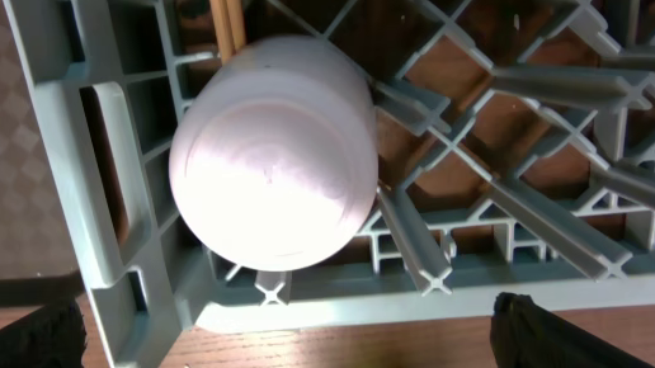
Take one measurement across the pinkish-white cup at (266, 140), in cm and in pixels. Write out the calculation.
Physical size ≈ 5.8 cm
Edge pixels: (209, 83), (357, 232)
Size in pixels = √((357 − 209)² + (232 − 83)²) = 210 px
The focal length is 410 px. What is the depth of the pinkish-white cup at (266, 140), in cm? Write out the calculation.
Distance = focal length × physical size ÷ size in pixels = 410 × 5.8 ÷ 210 = 11.3 cm
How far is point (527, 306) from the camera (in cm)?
8.4
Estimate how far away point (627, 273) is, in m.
0.196
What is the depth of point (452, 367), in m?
0.248
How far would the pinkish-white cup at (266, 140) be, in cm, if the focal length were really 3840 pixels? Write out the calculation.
Distance = focal length × physical size ÷ size in pixels = 3840 × 5.8 ÷ 210 = 106.1 cm
